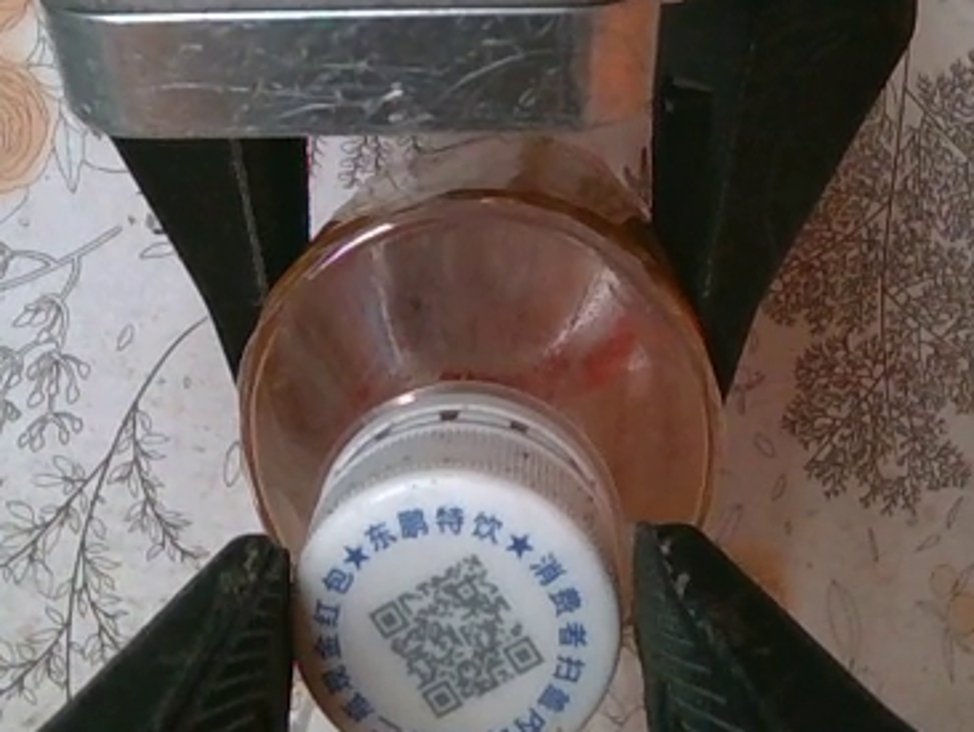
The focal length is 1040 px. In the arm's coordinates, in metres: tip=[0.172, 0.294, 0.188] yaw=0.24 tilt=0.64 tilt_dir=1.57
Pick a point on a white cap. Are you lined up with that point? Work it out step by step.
White cap: pixel (464, 605)
Where the gripper would land if it went straight down: (464, 577)
Offset right in the image ≈ -0.001 m
Offset up in the image ≈ -0.002 m
Image right, in the arm's axes = (cos(yaw), sin(yaw)) = (cos(0.24), sin(0.24)) = (0.971, 0.238)
Image up, in the arm's axes = (-sin(yaw), cos(yaw)) = (-0.238, 0.971)
Move = offset right × image right + offset up × image up = -0.001 × (0.971, 0.238) + (-0.002) × (-0.238, 0.971) = (0.000, -0.002) m
New position = tip + move = (0.172, 0.294) + (0.000, -0.002) = (0.172, 0.292) m
Length of the move = √(0.000² + (-0.002)²) = 0.002 m
Lined up (within 0.02 m)? 0.002 < 0.02, so yes
